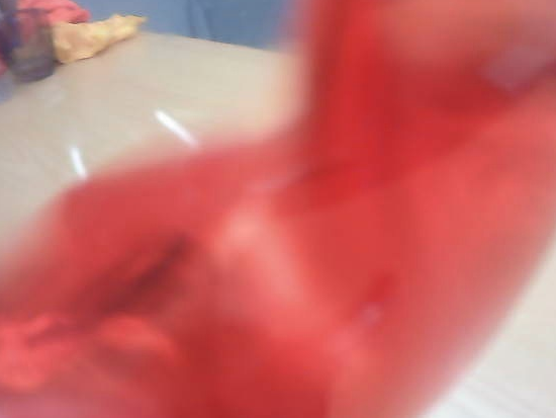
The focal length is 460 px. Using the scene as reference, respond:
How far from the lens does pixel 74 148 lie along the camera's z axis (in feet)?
1.852

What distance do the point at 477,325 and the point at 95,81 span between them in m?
0.696

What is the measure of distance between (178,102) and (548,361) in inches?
20.46

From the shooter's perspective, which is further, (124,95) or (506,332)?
(124,95)

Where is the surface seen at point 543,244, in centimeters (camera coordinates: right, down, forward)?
(18.3, 2.4, 31.9)

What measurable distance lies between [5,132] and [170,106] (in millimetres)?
239

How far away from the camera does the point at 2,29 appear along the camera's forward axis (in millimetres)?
768

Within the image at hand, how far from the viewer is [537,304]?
28.3cm

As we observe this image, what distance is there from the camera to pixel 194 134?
1.767 feet

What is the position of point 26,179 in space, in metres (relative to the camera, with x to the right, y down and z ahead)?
(-0.282, -0.033, 0.518)

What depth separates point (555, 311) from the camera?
277mm

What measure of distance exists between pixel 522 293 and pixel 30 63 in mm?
839

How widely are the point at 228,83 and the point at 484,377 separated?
51.0cm

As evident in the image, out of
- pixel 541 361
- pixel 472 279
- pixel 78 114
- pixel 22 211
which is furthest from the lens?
pixel 78 114

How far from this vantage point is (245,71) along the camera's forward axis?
67.5 cm

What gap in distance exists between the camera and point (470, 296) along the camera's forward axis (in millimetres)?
294

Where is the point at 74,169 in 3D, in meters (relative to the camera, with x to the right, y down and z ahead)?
(-0.230, -0.045, 0.519)

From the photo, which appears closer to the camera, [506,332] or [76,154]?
[506,332]

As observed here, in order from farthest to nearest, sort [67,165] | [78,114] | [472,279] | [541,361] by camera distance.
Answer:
[78,114] > [67,165] > [472,279] > [541,361]

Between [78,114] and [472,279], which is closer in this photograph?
[472,279]

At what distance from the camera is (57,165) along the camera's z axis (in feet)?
1.750

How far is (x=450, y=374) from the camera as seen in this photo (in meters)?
0.257

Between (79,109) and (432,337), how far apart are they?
588 mm
